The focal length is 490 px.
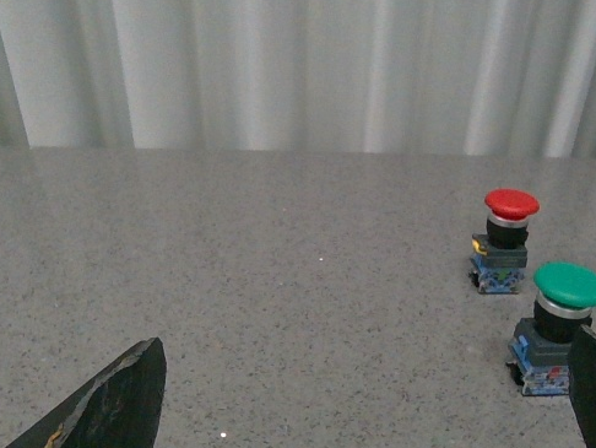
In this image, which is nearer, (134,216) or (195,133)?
(134,216)

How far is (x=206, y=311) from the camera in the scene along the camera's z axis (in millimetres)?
364

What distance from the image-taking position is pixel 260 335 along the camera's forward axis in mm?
339

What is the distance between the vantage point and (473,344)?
0.326 metres

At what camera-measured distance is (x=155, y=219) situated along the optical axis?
505mm

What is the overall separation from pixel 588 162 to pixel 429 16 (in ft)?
0.955

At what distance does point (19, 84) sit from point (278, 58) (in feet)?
1.160

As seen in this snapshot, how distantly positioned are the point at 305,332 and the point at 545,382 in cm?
15.4

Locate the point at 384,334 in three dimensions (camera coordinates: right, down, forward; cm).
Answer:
(6.1, 7.7, 33.8)

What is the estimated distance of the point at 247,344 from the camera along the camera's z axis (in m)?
0.331

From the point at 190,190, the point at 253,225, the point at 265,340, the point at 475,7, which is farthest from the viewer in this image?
the point at 475,7

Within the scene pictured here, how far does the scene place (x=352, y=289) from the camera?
1.275 ft

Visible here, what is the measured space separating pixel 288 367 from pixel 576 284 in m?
0.176

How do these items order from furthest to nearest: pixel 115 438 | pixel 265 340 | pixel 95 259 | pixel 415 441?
pixel 95 259 → pixel 265 340 → pixel 415 441 → pixel 115 438

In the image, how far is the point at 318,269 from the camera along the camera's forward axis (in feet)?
1.358

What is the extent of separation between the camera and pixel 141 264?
1.397 ft

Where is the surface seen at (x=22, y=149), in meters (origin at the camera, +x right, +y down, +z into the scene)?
(-0.395, -0.107, 0.717)

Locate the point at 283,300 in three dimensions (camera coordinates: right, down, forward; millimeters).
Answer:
(-11, 59, 376)

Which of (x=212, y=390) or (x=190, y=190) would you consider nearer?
(x=212, y=390)

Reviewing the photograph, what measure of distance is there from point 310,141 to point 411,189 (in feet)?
0.620

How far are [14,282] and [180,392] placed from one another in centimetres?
20.3

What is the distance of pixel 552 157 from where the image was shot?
0.676 metres

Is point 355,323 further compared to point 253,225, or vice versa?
point 253,225
